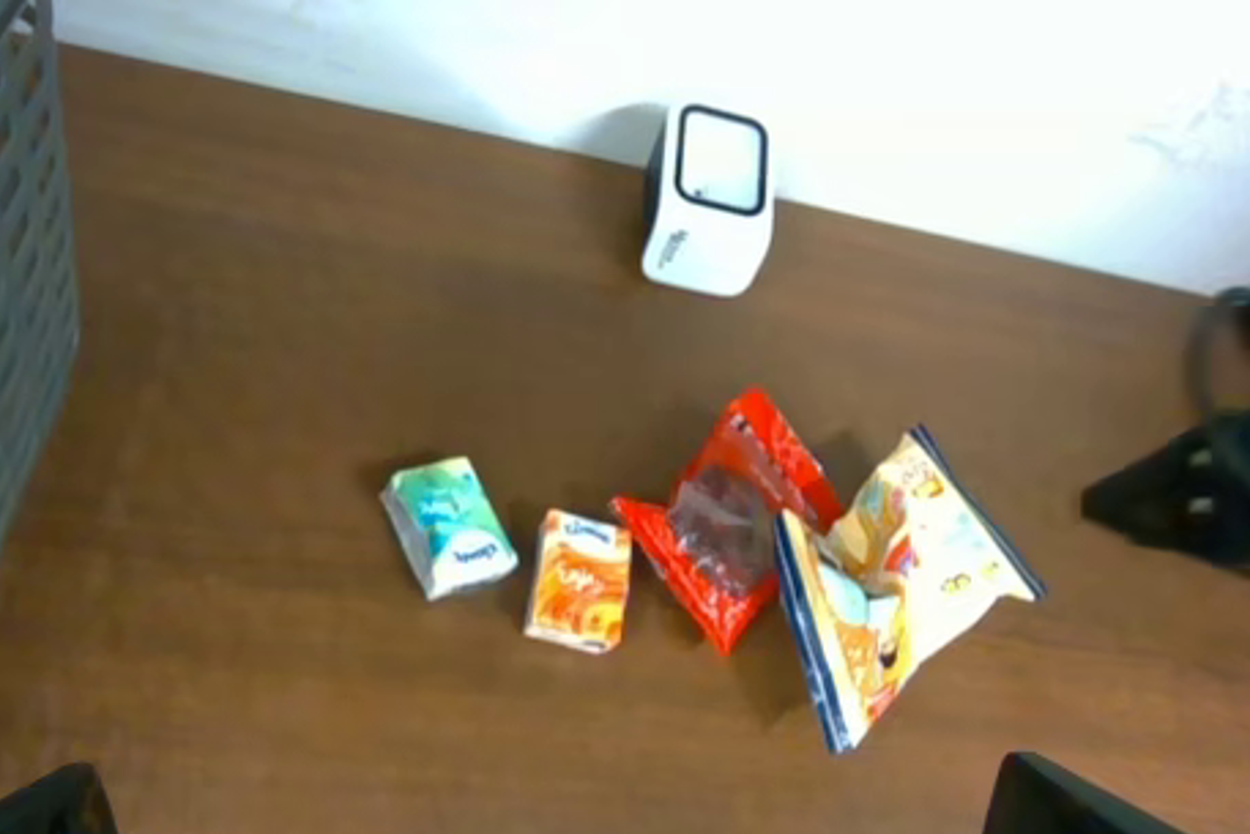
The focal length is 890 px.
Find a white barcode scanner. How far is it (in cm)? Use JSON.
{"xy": [709, 195], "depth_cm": 65.3}
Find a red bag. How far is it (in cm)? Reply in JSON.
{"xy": [753, 447], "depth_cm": 58.5}
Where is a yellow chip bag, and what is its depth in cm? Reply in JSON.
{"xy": [893, 583], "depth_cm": 50.2}
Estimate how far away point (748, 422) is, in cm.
59.5
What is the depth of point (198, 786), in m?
0.425
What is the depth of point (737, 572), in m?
0.522
